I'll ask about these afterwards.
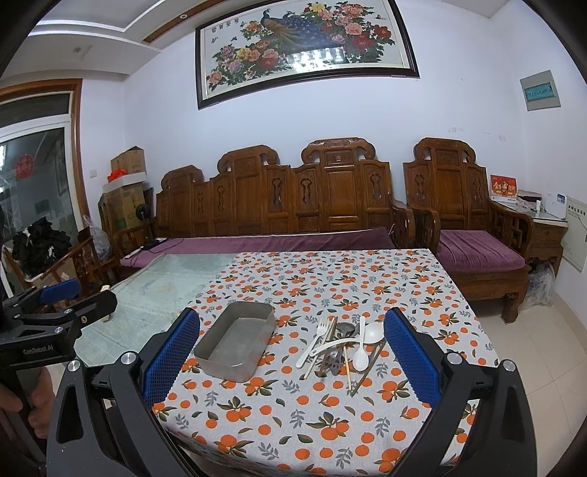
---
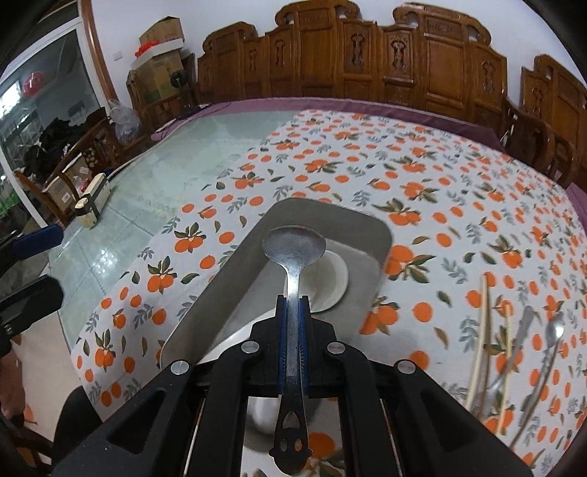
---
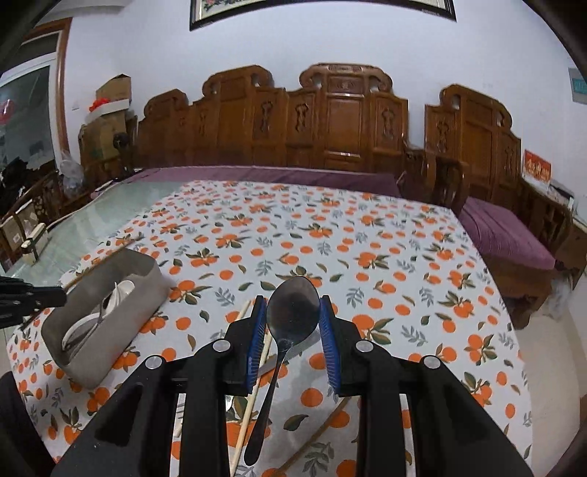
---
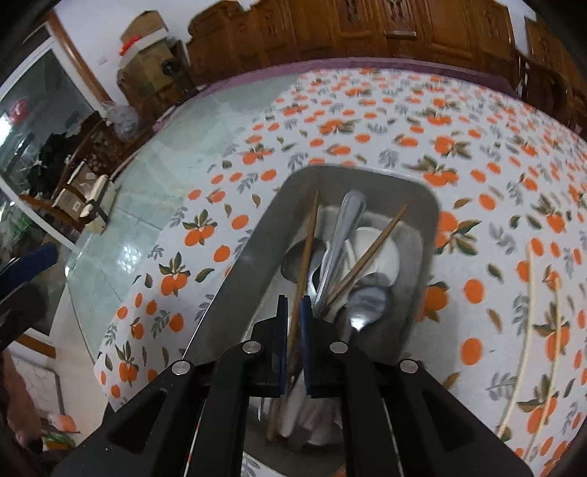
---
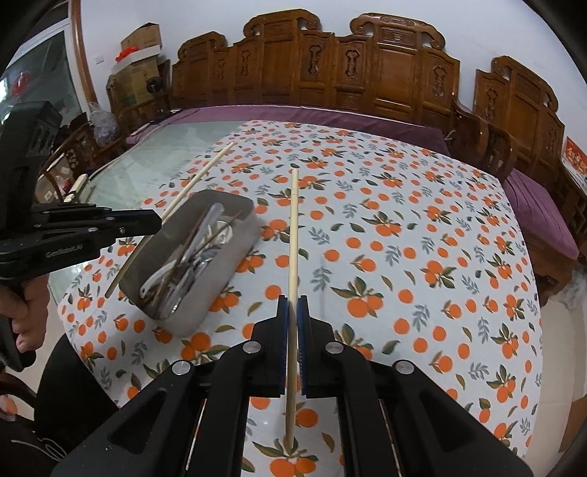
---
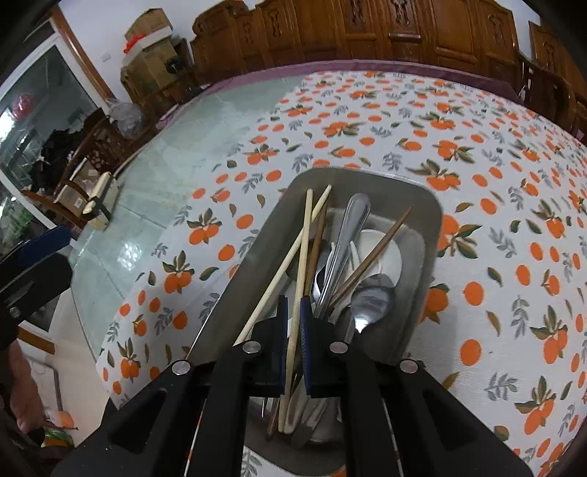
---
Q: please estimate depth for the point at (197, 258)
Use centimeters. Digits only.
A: 24.8
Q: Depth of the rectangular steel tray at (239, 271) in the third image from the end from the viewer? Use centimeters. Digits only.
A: 15.8
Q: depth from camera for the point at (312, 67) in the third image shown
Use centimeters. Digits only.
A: 98.4
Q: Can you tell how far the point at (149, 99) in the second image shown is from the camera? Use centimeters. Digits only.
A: 125.7
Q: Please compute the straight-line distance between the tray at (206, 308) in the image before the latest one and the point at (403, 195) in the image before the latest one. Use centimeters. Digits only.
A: 38.7
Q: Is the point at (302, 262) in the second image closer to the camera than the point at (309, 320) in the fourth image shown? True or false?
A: false
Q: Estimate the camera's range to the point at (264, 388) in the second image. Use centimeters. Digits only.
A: 6.6
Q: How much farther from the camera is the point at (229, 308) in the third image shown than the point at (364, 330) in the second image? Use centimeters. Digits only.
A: 8.9
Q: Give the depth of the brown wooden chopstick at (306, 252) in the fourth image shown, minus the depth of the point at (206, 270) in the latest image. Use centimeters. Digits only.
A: -6.2
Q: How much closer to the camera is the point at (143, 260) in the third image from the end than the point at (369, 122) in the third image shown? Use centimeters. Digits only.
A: 74.8
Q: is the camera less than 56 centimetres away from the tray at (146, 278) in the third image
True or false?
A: true
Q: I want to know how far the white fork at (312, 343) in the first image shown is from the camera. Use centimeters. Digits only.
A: 46.1
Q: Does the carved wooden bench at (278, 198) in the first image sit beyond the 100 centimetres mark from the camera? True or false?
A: true
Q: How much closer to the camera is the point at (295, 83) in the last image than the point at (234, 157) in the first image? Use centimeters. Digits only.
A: 120.0
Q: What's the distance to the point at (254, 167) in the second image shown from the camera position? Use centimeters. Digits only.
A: 39.4
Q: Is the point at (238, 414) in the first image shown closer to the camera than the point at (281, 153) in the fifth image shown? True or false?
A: true
